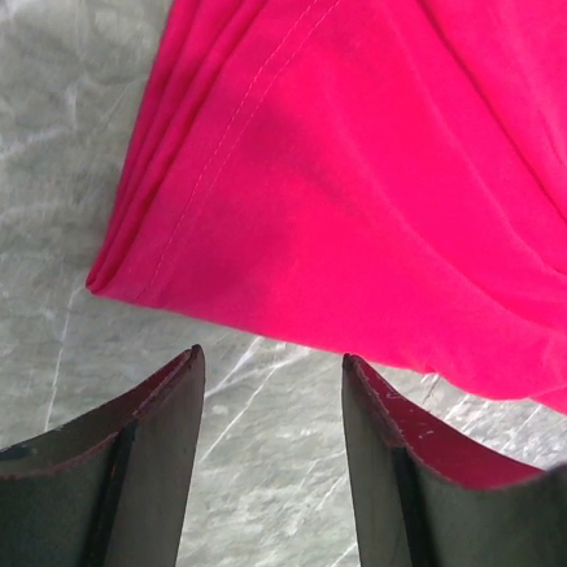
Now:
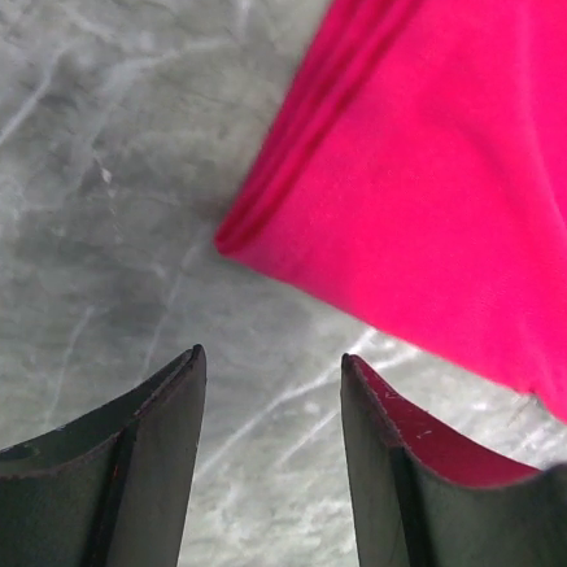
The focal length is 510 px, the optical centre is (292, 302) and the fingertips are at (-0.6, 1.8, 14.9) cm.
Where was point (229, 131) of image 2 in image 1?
[82, 197]
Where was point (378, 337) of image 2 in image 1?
[267, 342]
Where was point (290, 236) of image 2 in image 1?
[152, 271]
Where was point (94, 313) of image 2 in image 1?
out of view
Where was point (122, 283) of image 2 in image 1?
[17, 328]
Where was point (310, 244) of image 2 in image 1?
[173, 275]
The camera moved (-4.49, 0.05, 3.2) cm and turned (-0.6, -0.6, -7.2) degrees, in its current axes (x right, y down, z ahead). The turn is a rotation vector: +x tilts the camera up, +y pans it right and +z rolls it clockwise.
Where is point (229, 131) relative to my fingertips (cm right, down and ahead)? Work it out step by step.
Match in image 1: (82, 197)
Lens distortion: small
Without the rotation = (82, 197) rotated by (0.6, 0.6, 7.2) degrees = (103, 167)
Shift in x = 103 - 229 = -126 px
Pixels from centre = 103 - 292 = -189 px
Depth = (focal length · move right - pixels from centre · move ahead) / shift = (510 · (-4.49) - (-189) · 3.2) / (-126) = (-2289.9 - (-604.8)) / (-126) = -1685.1 / (-126) = 13.4 cm
Right of the camera = (x - centre x) · depth / focal length = (229 - 292) · 13.4 / 510 = -1.7 cm
Down from the camera = (y - centre y) · depth / focal length = (131 - 302) · 13.4 / 510 = -4.5 cm
From the fingertips = (right, down, depth) - fingertips = (-1.7, -4.5, 13.4) - (-0.6, 1.8, 14.9) = (-1.1, -6.3, -1.5) cm
If I closed now, would that point be between the fingertips? no
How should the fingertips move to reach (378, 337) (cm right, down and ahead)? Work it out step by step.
Match in image 1: (267, 342)
Lens distortion: small
Without the rotation = (267, 342) rotated by (0.6, 0.6, 7.2) degrees = (268, 334)
Shift in x = 268 - 378 = -110 px
Pixels from centre = 268 - 292 = -24 px
Depth = (focal length · move right - pixels from centre · move ahead) / shift = (510 · (-4.49) - (-24) · 3.2) / (-110) = (-2289.9 - (-76.8)) / (-110) = -2213.1 / (-110) = 20.1 cm
Right of the camera = (x - centre x) · depth / focal length = (378 - 292) · 20.1 / 510 = 3.4 cm
Down from the camera = (y - centre y) · depth / focal length = (337 - 302) · 20.1 / 510 = 1.4 cm
From the fingertips = (right, down, depth) - fingertips = (3.4, 1.4, 20.1) - (-0.6, 1.8, 14.9) = (4.0, -0.4, 5.2) cm
If I closed now, would that point be between the fingertips? no
